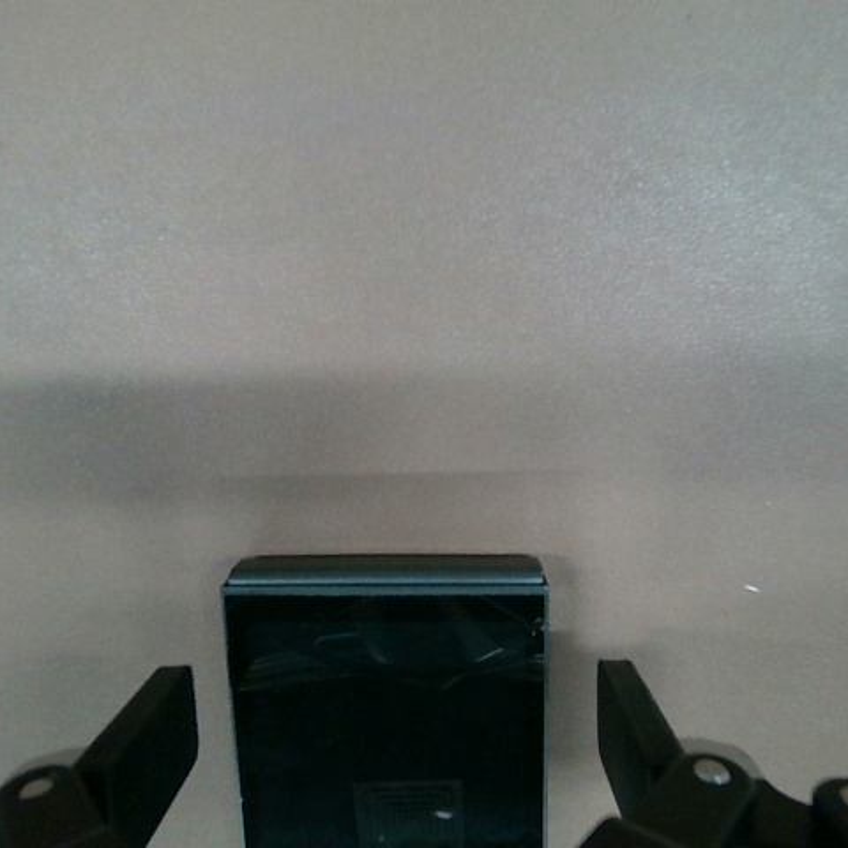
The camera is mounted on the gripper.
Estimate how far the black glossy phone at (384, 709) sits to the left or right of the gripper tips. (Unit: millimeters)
2mm left, more or less.
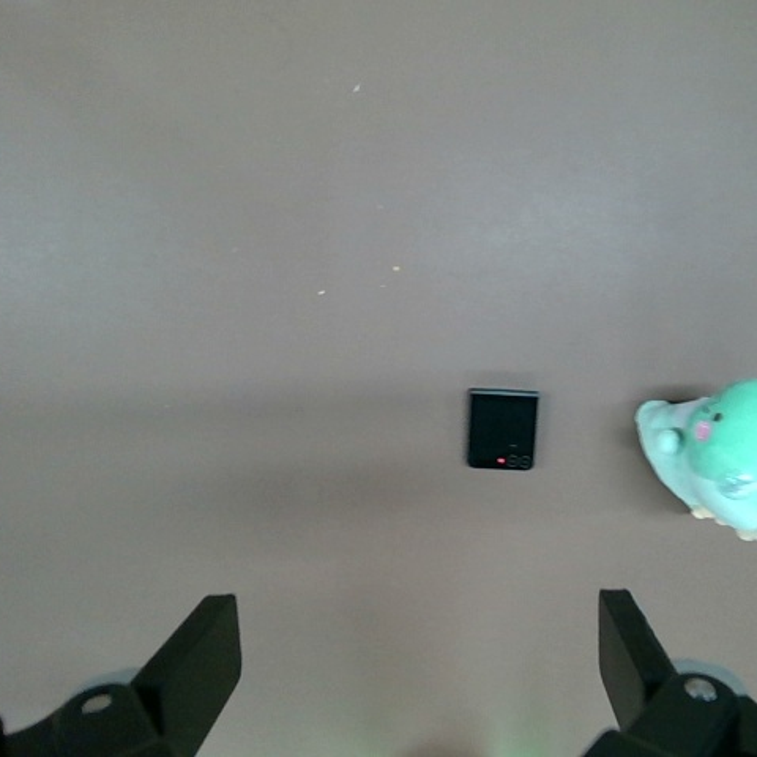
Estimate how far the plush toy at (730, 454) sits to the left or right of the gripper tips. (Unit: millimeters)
227mm right, more or less.
